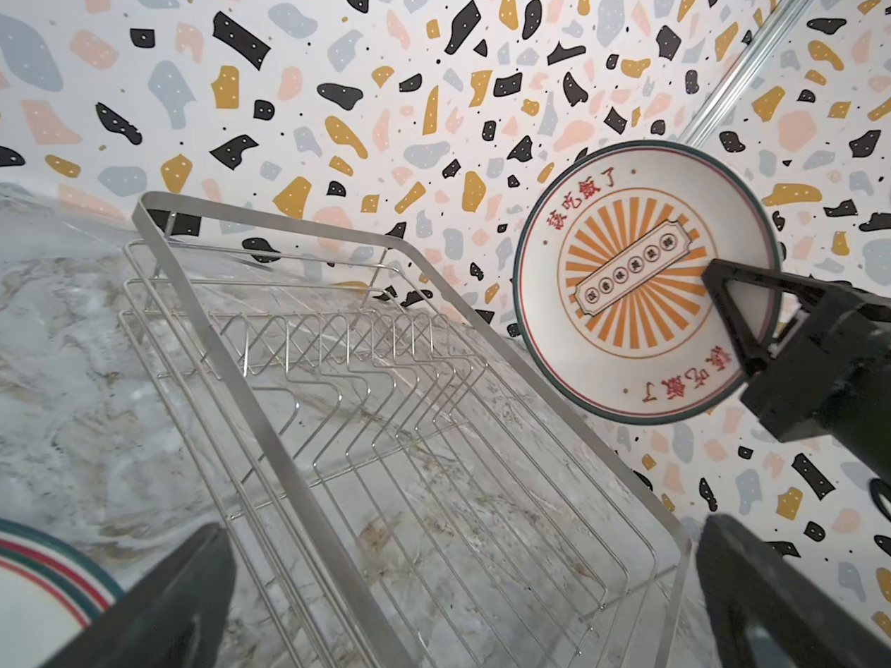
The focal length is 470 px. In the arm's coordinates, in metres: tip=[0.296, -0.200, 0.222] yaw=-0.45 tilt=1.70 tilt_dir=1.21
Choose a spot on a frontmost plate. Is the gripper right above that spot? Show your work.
Frontmost plate: pixel (644, 209)
Where the gripper would land: below the image
Gap right in the image ≈ 0.097 m
Gap up in the image ≈ 0.254 m
Image right, in the arm's axes = (cos(yaw), sin(yaw)) = (cos(-0.45), sin(-0.45)) = (0.900, -0.435)
Image up, in the arm's axes = (-sin(yaw), cos(yaw)) = (0.435, 0.900)
Move = gap right × image right + gap up × image up = 0.097 × (0.900, -0.435) + 0.254 × (0.435, 0.900) = (0.198, 0.186) m
Goal = tip + move = (0.296, -0.200) + (0.198, 0.186) = (0.494, -0.014) m
Distance to move = √(0.198² + 0.186²) = 0.272 m
Lined up (within 0.02 m)? 0.272 ≥ 0.02, so no
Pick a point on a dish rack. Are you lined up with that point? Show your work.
Dish rack: pixel (451, 538)
Where the gripper would land: below the image
Gap right in the image ≈ 0.125 m
Gap up in the image ≈ 0.246 m
Image right, in the arm's axes = (cos(yaw), sin(yaw)) = (cos(-0.45), sin(-0.45)) = (0.900, -0.435)
Image up, in the arm's axes = (-sin(yaw), cos(yaw)) = (0.435, 0.900)
Move = gap right × image right + gap up × image up = 0.125 × (0.900, -0.435) + 0.246 × (0.435, 0.900) = (0.220, 0.167) m
Goal = tip + move = (0.296, -0.200) + (0.220, 0.167) = (0.516, -0.033) m
Distance to move = √(0.220² + 0.167²) = 0.276 m
Lined up (within 0.02 m)? 0.276 ≥ 0.02, so no
